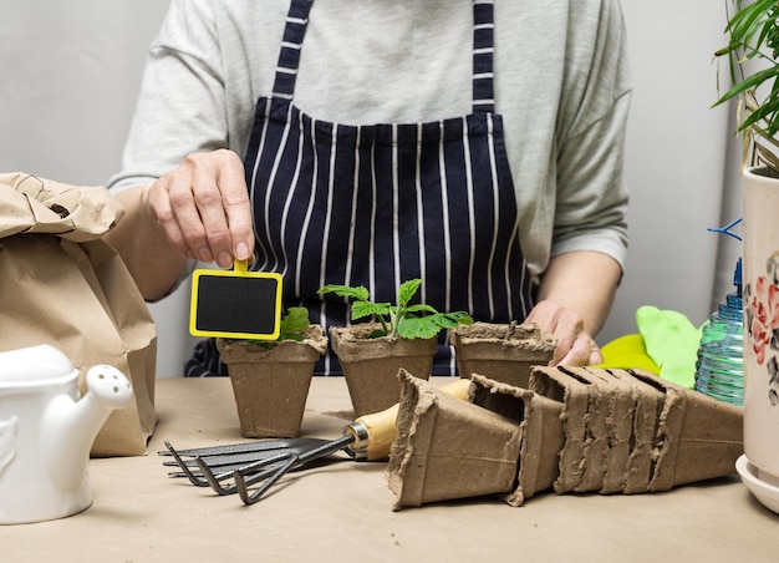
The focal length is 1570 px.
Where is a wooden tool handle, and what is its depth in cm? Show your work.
Location: (386, 429)
Edges: (351, 449), (469, 380)
Apparent size = √((469 − 351)² + (449 − 380)²) = 137 px
True size ≈ 9.7 cm
Distance from the camera = focal length × true size ÷ apparent size = 1570 × 9.7 ÷ 137 = 111.2 cm
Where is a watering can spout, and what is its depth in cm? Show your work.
Location: (81, 421)
Edges: (51, 475), (115, 368)
Apparent size = √((115 − 51)² + (475 − 368)²) = 125 px
True size ≈ 7.9 cm
Distance from the camera = focal length × true size ÷ apparent size = 1570 × 7.9 ÷ 125 = 99.2 cm
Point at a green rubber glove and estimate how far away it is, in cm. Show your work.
Location: (670, 343)
Edges: (648, 305), (693, 387)
Apparent size = √((693 − 648)² + (387 − 305)²) = 94 px
True size ≈ 8.6 cm
Distance from the camera = focal length × true size ÷ apparent size = 1570 × 8.6 ÷ 94 = 143.6 cm
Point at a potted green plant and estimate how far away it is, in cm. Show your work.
Location: (386, 343)
Edges: (349, 391), (421, 280)
Apparent size = √((421 − 349)² + (391 − 280)²) = 132 px
True size ≈ 9.9 cm
Distance from the camera = focal length × true size ÷ apparent size = 1570 × 9.9 ÷ 132 = 117.8 cm
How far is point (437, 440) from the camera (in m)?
1.018
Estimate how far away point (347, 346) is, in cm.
116.1
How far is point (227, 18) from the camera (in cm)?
165.1
